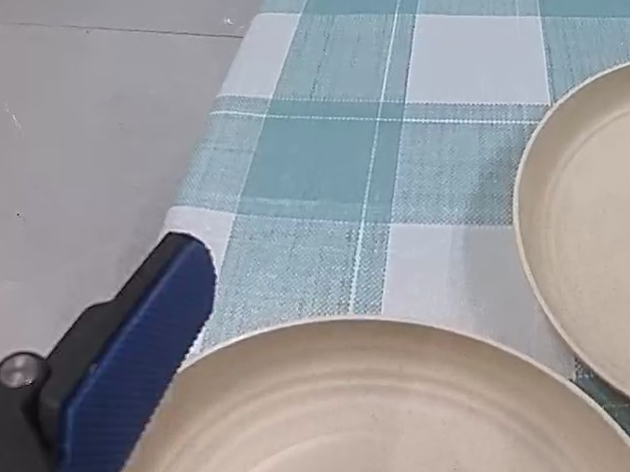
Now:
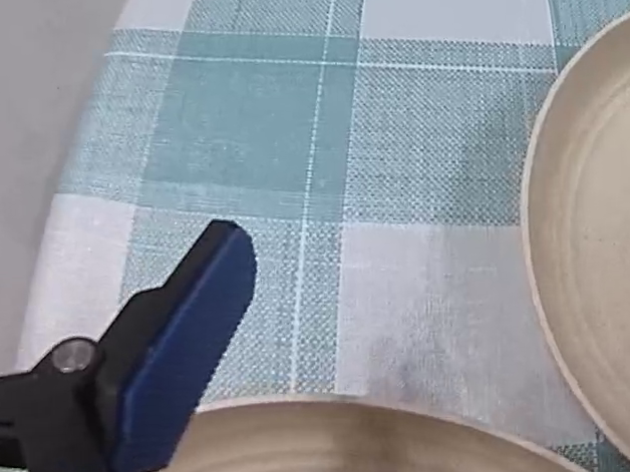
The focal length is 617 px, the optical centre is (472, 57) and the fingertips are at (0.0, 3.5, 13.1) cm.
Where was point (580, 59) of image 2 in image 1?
[562, 105]
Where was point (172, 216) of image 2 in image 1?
[263, 221]
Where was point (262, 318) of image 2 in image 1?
[328, 287]
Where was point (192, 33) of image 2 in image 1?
[279, 99]
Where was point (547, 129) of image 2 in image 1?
[536, 152]
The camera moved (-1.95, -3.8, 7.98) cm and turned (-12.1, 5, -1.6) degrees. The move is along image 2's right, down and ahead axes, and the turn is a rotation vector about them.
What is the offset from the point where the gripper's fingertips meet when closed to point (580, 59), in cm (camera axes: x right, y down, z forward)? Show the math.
Match in image 1: (562, 105)
Lens distortion: small
Without the rotation = (562, 105) rotated by (12.1, -5, 1.6) degrees = (508, -24)
Shift in y = -24 - 59 = -83 px
Pixels from centre = -24 - 57 = -81 px
Depth = (focal length × move down - pixels from centre × move ahead) / shift = (617 × (-3.8) - (-81) × 7.98) / (-83) = (-2344.6 - (-646.38)) / (-83) = -1698.22 / (-83) = 20.5 cm
Right of the camera = (x - centre x) × depth / focal length = (580 - 472) × 20.5 / 617 = 3.6 cm
Down from the camera = (y - centre y) × depth / focal length = (59 - 57) × 20.5 / 617 = 0.1 cm
Offset = (right, down, depth) - fingertips = (3.6, 0.1, 20.5) - (0.0, 3.5, 13.1) = (3.6, -3.4, 7.4) cm
Would closing now pinch that exact spot? no
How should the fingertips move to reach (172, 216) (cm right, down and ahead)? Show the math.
Match in image 1: (263, 221)
Lens distortion: significant, but it mostly cancels in the depth
Without the rotation = (263, 221) rotated by (12.1, -5, 1.6) degrees = (206, 84)
Shift in y = 84 - 216 = -132 px
Pixels from centre = 84 - 57 = 27 px
Depth = (focal length × move down - pixels from centre × move ahead) / shift = (617 × (-3.8) - 27 × 7.98) / (-132) = (-2344.6 - 215.46) / (-132) = -2560.06 / (-132) = 19.4 cm
Right of the camera ≈ -10.6 cm
Down from the camera ≈ 5.6 cm
Offset = (right, down, depth) - fingertips = (-10.6, 5.6, 19.4) - (0.0, 3.5, 13.1) = (-10.6, 2.1, 6.3) cm
Would closing now pinch that exact spot? no
